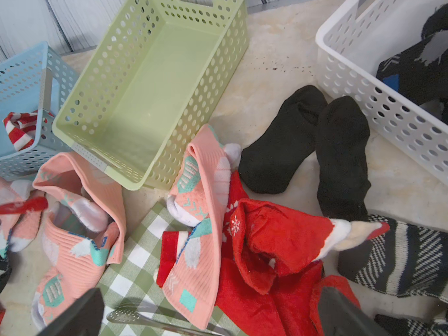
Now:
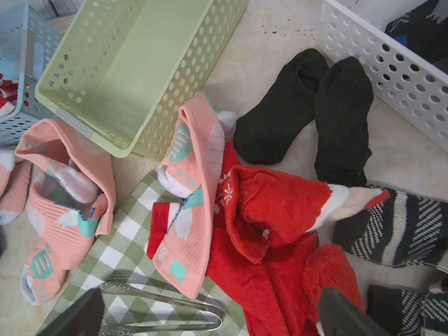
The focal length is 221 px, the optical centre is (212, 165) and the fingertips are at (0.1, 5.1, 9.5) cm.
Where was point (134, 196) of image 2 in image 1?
[144, 225]
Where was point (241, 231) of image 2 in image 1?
[248, 261]
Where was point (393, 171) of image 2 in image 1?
[393, 200]
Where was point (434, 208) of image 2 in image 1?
[434, 238]
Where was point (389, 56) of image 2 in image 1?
[382, 97]
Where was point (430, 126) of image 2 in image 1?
[424, 159]
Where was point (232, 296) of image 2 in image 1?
[241, 327]
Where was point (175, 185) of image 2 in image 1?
[183, 214]
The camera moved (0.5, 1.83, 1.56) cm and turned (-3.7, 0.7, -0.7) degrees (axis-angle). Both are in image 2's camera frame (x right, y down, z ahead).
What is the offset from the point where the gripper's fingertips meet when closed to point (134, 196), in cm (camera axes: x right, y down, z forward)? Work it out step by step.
Match in image 1: (144, 225)
Lens distortion: small, but non-square pixels can throw off triangulation
Estimated depth ≈ 31.4 cm
Right of the camera ≈ -11.1 cm
Down from the camera ≈ 4.1 cm
Offset = (right, down, depth) - fingertips = (-11.1, 4.1, 31.4) - (0.1, 5.1, 9.5) = (-11.2, -1.0, 21.9) cm
Would closing now pinch that exact spot? no
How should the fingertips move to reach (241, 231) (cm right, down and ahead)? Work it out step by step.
Match in image 1: (248, 261)
Lens distortion: small, but non-square pixels can throw off triangulation
Estimated depth ≈ 21.7 cm
Right of the camera ≈ 2.8 cm
Down from the camera ≈ 5.9 cm
Offset = (right, down, depth) - fingertips = (2.8, 5.9, 21.7) - (0.1, 5.1, 9.5) = (2.7, 0.8, 12.2) cm
Would closing now pinch that exact spot? no
